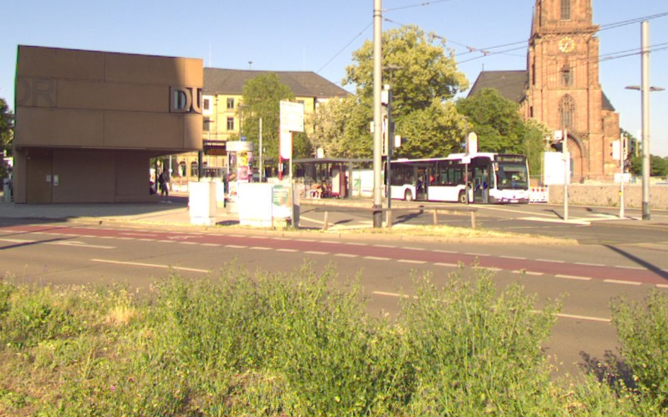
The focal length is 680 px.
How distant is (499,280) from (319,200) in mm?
38487

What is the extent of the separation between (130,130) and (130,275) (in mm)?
24400

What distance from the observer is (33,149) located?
31647 mm

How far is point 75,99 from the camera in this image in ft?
106

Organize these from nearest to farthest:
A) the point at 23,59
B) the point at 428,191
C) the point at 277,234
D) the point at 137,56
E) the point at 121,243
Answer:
the point at 121,243
the point at 277,234
the point at 23,59
the point at 137,56
the point at 428,191

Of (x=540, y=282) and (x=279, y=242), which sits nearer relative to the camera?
(x=540, y=282)

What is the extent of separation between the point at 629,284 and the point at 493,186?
89.5 ft

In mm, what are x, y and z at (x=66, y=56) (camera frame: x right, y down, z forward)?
(-13030, -7174, 32151)

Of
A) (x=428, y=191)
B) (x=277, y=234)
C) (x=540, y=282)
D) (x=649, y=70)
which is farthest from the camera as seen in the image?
(x=428, y=191)

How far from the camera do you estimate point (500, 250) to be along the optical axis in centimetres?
1507

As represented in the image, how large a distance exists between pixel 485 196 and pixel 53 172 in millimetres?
23382

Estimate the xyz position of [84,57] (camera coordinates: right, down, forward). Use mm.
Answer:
(-12266, -7213, 32532)

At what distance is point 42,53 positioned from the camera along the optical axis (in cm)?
3166

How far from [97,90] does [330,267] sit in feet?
81.5

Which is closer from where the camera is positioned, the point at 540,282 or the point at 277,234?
the point at 540,282

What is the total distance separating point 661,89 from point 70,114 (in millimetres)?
25677

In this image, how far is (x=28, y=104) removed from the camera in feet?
103

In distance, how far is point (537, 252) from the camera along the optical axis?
49.1ft

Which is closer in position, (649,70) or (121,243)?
(121,243)

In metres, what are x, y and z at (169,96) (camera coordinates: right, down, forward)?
(-8.54, -5.61, 34.54)

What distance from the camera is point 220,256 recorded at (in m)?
13.3

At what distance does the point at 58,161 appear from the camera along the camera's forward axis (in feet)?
116

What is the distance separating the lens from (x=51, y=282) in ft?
33.5
